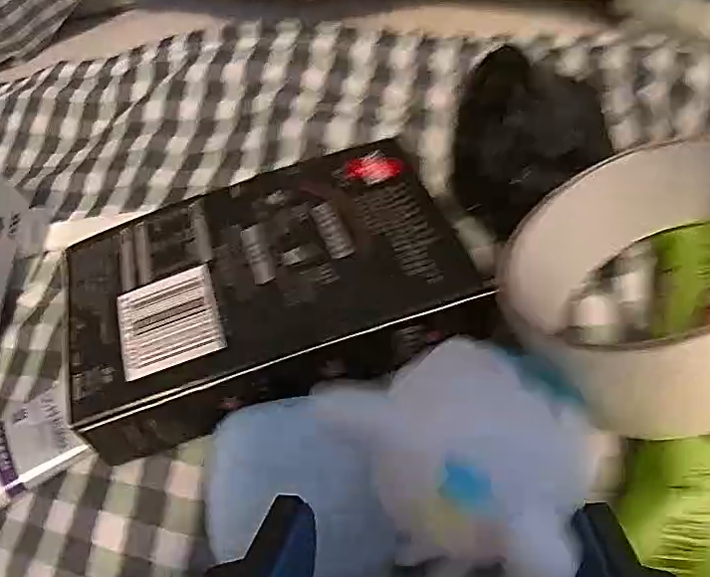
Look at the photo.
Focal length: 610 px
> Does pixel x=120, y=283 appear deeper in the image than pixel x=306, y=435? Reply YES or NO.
YES
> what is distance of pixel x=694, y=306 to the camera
13.8 cm
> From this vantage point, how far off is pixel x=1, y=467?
15.8 cm
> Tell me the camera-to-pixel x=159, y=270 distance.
17.2 cm
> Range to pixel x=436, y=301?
15.5 cm
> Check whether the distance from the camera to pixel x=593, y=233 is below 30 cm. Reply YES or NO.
YES
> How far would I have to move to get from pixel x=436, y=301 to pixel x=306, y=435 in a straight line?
4.7 cm
